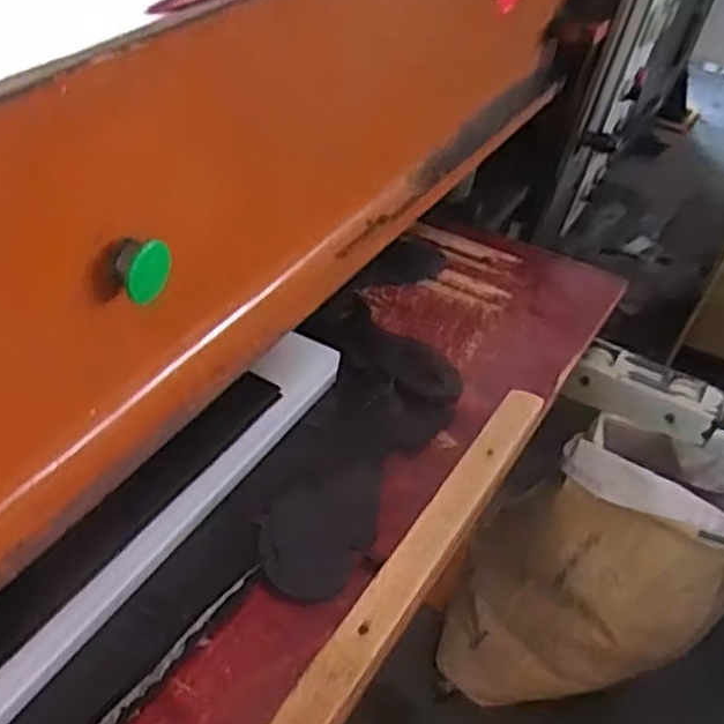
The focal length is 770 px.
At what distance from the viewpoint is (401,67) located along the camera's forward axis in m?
0.74

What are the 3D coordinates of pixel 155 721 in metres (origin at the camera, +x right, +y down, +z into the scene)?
(-0.140, 0.243, 0.483)

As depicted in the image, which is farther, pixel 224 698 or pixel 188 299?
pixel 188 299

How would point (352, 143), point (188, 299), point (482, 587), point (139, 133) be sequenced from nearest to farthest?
point (139, 133)
point (188, 299)
point (352, 143)
point (482, 587)

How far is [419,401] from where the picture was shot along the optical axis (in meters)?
0.77

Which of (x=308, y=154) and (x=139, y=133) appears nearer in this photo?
(x=139, y=133)

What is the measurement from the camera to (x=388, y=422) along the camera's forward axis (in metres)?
0.74

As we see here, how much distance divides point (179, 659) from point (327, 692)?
109mm

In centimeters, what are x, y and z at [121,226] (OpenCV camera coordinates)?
(-14.1, -7.8, 45.6)

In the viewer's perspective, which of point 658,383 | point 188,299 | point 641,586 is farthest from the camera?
point 641,586

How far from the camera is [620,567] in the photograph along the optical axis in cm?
120.2

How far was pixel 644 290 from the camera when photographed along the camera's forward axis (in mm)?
2294

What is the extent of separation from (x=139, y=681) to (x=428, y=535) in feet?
0.84

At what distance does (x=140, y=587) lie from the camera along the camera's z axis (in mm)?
549

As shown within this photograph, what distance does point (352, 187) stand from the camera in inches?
30.15

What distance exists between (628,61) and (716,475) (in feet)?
2.18

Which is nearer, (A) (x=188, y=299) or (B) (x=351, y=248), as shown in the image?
(A) (x=188, y=299)

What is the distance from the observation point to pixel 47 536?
18.31 inches

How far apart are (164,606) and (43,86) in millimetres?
350

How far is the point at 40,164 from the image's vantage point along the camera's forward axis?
1.250 ft

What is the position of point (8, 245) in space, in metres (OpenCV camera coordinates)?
(-0.177, -0.058, 0.381)

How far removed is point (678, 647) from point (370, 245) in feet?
3.02

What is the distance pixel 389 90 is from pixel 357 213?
0.349ft
